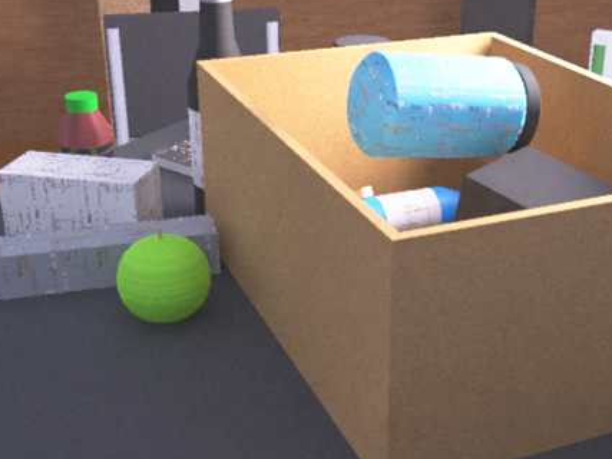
**Question:** Checking: how far is the box at (x=82, y=256) from the jar at (x=442, y=105)? Reply in plain English.
**Answer:** Estimated: 32.5 centimetres.

**Question:** Tell me the distance from the camera to the box at (x=82, y=256). Reply in plain English.
**Answer:** The depth is 81.6 centimetres.

**Question:** What's the spatial distance between the point at (x=258, y=406) and the point at (x=255, y=297)? Reply in plain English.
**Answer:** Around 13.9 centimetres, point to point.

**Question:** How far is the point at (x=584, y=314) from me, looking through this camera? Reply in plain English.
**Answer:** About 58.2 centimetres.

